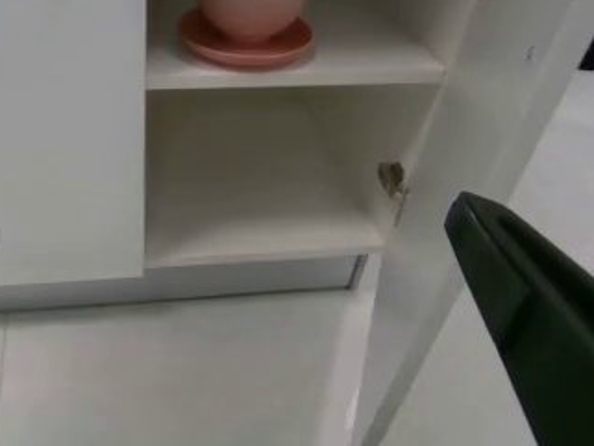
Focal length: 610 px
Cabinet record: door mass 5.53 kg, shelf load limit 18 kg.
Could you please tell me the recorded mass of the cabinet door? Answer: 5.53 kg
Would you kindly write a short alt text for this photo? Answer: An open white cabinet with pink dishware on its upper shelf and an empty shelf below.
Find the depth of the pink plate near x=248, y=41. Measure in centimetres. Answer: 75.7cm, roughly.
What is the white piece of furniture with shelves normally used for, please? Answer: It is normally used for storing household items such as dishes.
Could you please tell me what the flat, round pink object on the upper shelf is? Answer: A plate or saucer
